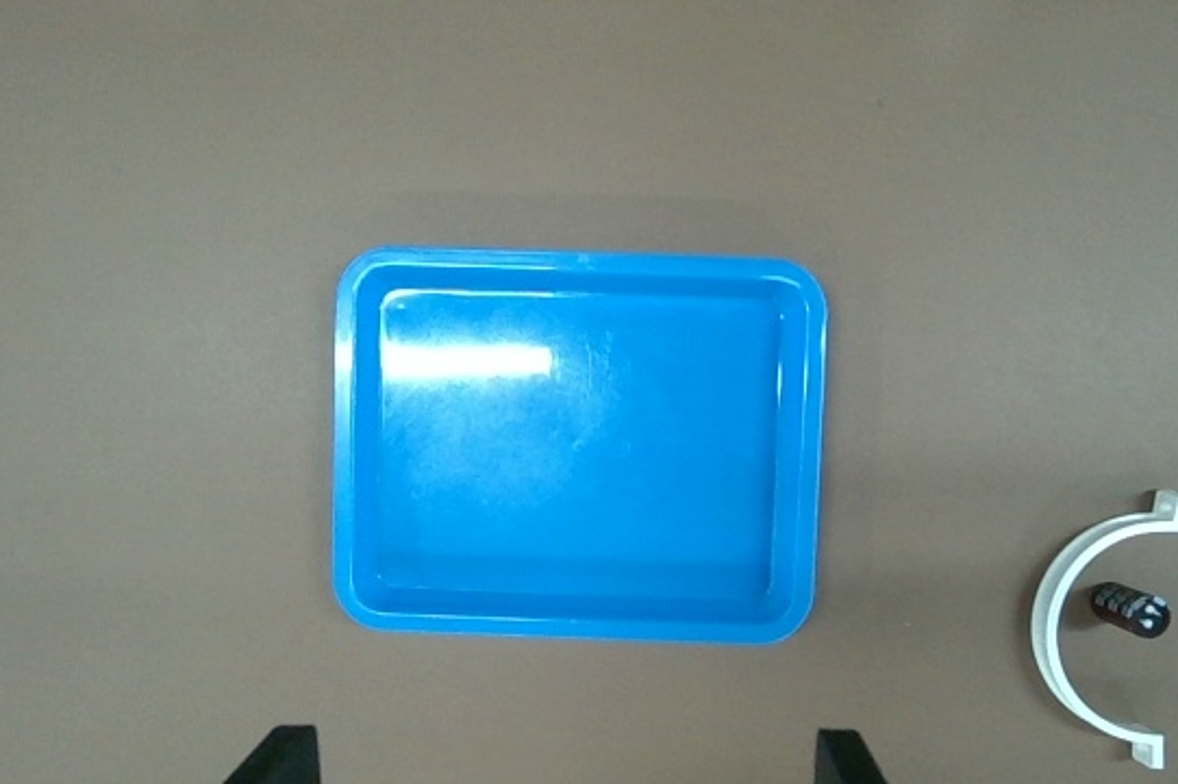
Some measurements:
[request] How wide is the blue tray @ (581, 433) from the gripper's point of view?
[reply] Approximately 0.334 meters
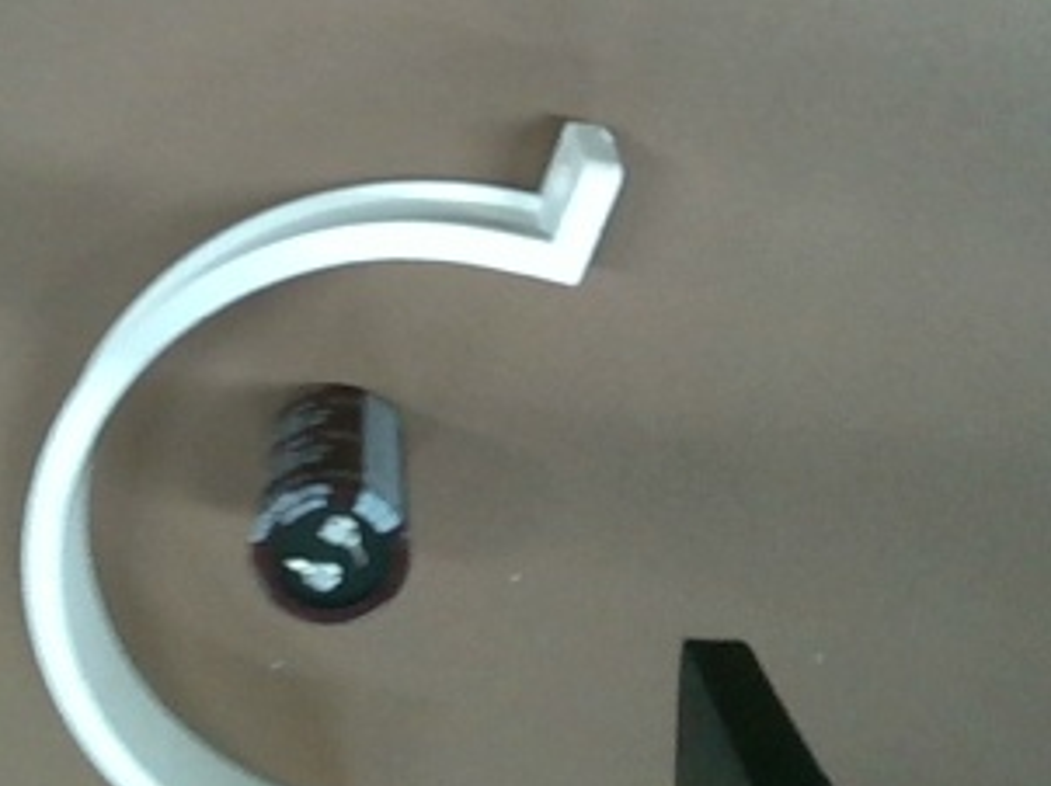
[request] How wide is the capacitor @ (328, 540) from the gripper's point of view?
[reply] Approximately 0.026 meters
